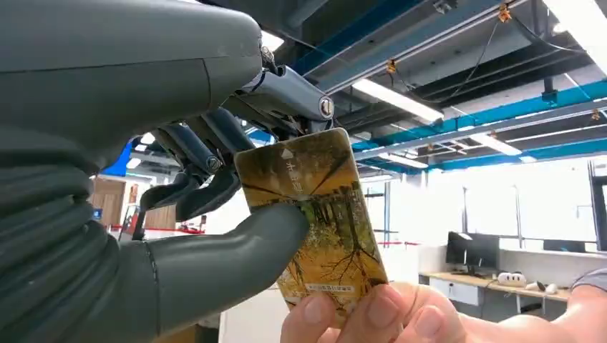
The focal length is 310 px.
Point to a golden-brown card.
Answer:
(316,215)

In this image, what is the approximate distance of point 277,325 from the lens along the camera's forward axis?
0.325m
